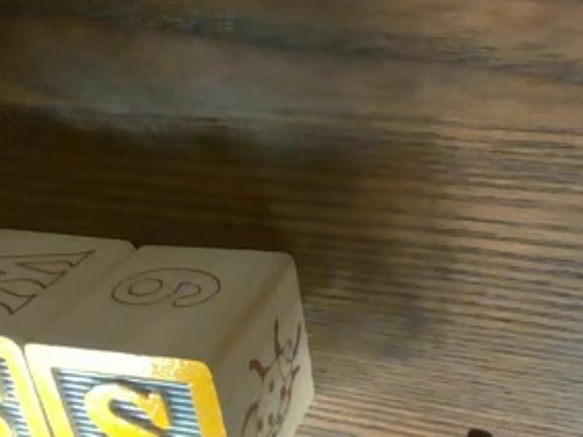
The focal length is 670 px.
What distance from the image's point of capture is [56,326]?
10.0cm

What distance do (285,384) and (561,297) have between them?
0.150 feet

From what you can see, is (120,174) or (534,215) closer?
(534,215)

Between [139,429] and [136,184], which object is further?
[136,184]

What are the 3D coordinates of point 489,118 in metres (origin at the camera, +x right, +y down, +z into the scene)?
(0.028, -0.014, 0.091)

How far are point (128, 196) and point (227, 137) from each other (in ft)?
0.08

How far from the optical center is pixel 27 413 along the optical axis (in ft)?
0.34

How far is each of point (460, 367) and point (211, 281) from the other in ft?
0.14

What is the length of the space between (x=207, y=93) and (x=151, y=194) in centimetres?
2.2

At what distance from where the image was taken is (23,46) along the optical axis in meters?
0.11

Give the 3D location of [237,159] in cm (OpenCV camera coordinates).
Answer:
(-0.8, -0.9, 10.9)

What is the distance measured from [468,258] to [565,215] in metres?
0.02

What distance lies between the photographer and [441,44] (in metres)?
0.09

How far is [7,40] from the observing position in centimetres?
11.5

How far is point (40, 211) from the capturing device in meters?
0.13

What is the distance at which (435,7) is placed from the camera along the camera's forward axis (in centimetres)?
8.8

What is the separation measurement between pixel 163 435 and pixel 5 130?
6.3cm

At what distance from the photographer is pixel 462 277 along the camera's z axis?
4.04 inches

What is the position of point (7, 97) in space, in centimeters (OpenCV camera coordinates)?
(-4.8, -2.1, 12.0)

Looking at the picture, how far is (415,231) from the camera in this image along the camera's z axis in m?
0.10

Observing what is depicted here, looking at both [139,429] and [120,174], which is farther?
[120,174]
